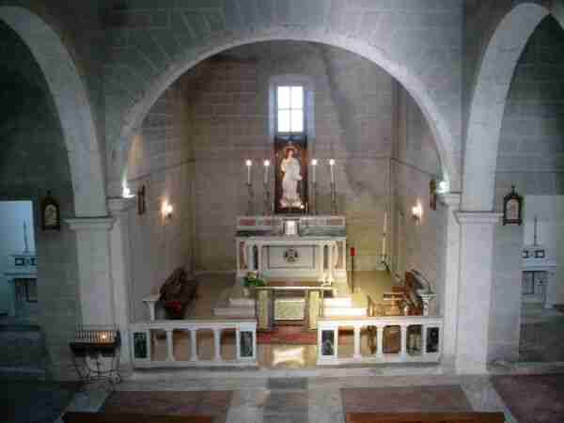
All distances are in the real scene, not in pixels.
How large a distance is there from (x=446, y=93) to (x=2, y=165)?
20.7ft

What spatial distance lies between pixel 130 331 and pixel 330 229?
532cm

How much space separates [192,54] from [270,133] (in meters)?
7.05

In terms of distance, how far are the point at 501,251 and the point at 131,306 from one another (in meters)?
5.53

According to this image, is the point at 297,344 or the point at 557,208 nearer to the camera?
the point at 297,344

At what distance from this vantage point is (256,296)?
1087cm

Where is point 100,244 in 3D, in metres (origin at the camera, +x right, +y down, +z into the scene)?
(-2.57, 0.47, 8.59)

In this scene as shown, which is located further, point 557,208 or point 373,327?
point 557,208

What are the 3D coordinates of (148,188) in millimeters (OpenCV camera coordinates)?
(-2326, -400, 10555)

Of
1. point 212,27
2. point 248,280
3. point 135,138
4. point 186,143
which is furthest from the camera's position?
point 186,143

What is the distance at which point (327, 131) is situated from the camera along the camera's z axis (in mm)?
14883

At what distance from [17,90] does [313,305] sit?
226 inches

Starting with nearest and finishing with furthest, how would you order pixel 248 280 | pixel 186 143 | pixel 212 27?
pixel 212 27 < pixel 248 280 < pixel 186 143

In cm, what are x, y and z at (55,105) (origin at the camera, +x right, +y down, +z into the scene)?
(-294, -138, 791)

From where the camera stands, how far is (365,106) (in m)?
14.8

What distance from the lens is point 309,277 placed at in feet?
41.7

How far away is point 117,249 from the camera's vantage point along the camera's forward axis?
864 centimetres

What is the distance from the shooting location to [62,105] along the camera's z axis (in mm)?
7828

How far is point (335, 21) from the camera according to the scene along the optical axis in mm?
7832

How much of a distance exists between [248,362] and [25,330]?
4.22 meters

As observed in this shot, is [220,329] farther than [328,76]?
No

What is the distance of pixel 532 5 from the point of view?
20.3 feet

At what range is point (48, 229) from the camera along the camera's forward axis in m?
8.73
